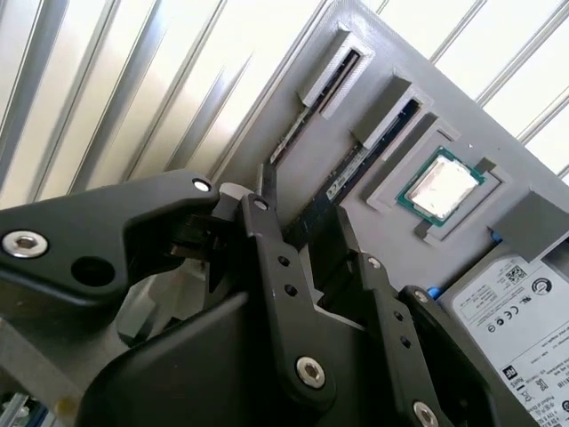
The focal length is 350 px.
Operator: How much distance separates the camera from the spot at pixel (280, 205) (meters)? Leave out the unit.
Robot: 0.207
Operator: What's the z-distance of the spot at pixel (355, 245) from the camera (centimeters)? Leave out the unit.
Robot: 13.5
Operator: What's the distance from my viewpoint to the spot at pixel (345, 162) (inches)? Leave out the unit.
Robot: 7.5
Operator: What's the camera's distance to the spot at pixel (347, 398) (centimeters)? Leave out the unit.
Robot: 6.8
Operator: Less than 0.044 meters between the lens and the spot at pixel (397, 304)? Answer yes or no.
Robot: No
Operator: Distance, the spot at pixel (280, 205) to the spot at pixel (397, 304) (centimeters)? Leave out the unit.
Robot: 11.6
